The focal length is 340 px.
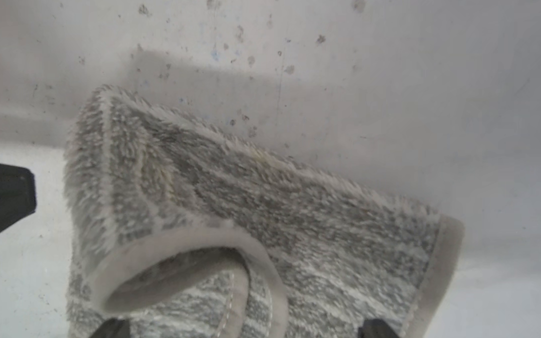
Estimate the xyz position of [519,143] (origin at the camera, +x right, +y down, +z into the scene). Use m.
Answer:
(0.091, -0.010, 0.131)

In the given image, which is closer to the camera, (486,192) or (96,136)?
(96,136)

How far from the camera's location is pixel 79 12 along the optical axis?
0.147 meters

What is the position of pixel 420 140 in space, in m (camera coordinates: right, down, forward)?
(0.058, -0.011, 0.136)

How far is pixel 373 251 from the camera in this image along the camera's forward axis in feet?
0.471

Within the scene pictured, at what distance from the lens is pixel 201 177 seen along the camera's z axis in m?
0.149

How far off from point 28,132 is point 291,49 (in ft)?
0.444

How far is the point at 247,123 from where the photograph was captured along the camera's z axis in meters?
0.144

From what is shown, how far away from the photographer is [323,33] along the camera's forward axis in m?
0.134

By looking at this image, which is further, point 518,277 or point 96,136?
point 518,277

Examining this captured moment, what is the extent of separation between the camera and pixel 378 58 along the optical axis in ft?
0.437

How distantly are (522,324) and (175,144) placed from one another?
15.4 centimetres

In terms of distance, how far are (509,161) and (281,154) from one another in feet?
0.281

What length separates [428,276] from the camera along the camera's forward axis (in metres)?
0.143

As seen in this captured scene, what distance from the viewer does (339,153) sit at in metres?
0.141

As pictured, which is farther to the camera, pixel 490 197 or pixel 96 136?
pixel 490 197

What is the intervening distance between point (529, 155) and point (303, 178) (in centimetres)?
8.3

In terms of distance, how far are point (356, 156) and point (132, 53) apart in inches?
4.22

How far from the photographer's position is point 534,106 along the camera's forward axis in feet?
0.422

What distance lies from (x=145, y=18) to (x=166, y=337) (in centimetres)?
13.3

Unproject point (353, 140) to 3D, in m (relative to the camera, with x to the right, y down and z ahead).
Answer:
(0.033, -0.011, 0.140)
